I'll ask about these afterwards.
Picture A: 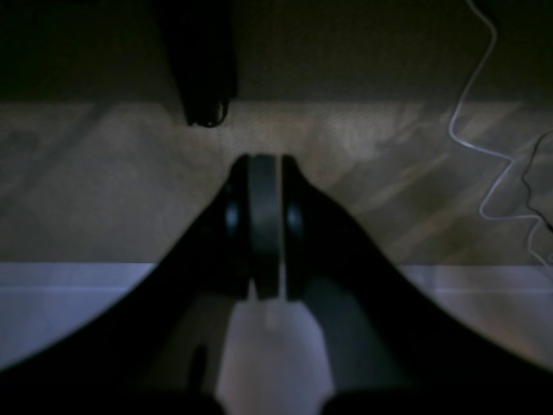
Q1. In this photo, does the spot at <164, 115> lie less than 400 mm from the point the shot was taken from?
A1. no

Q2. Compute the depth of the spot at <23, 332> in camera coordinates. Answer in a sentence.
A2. I'd estimate 1024 mm.

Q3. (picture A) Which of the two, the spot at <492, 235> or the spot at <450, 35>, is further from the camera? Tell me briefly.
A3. the spot at <492, 235>

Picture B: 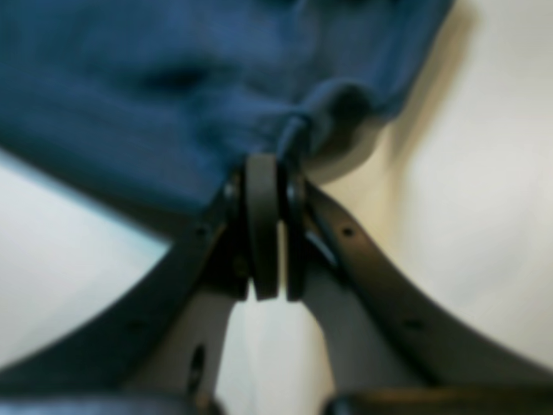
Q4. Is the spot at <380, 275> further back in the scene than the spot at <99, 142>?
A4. no

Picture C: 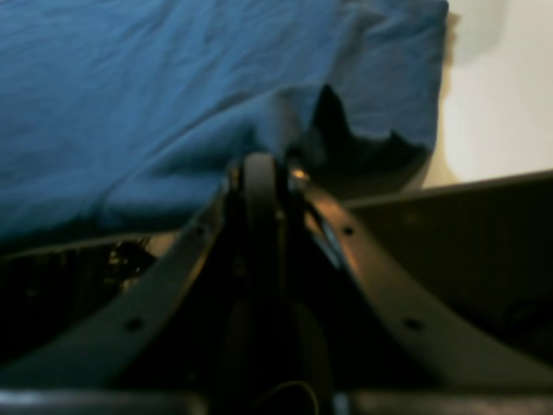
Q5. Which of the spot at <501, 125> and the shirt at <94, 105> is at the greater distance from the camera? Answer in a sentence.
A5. I think the shirt at <94, 105>.

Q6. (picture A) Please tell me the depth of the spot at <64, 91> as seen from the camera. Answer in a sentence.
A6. The depth is 664 mm.

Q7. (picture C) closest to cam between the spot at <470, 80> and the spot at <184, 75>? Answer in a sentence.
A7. The spot at <470, 80> is closer to the camera.

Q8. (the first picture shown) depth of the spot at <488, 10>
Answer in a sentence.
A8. It's 583 mm away.

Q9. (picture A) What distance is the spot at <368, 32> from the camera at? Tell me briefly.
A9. 609 mm, roughly.

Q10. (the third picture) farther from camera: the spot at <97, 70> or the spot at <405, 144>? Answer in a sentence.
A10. The spot at <97, 70> is further away.

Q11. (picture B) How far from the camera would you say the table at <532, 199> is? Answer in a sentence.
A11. The depth is 170 mm.

